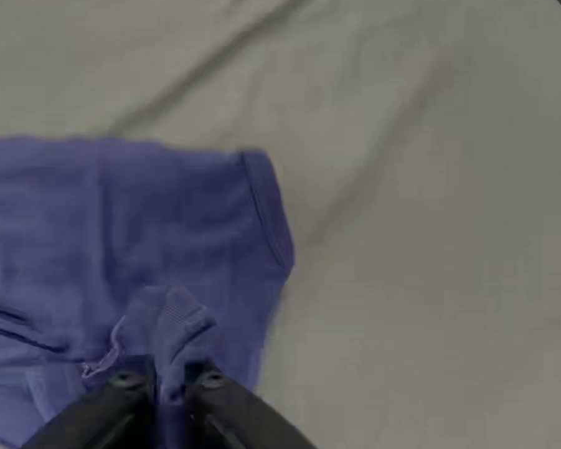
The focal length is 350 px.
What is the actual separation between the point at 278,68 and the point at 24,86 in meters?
0.20

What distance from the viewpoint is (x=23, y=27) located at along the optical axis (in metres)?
0.23

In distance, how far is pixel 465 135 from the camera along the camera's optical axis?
0.843 ft

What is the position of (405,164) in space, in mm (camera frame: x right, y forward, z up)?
(87, 235, 38)

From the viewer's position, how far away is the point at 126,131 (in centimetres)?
20.6

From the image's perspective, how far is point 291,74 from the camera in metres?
0.25

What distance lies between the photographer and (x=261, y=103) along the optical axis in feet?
0.76

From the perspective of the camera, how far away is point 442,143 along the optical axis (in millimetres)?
248

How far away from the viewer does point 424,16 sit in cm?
32.1

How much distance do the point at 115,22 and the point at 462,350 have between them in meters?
0.36

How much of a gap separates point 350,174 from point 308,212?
1.48 inches

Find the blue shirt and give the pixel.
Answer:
(19,246)

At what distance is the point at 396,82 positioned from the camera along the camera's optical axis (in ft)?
0.87

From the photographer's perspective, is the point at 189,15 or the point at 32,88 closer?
the point at 32,88

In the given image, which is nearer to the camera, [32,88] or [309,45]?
[32,88]

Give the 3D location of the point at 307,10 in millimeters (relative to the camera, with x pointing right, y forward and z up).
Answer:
(37, 287, 190)

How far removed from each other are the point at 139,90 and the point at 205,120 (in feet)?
0.18
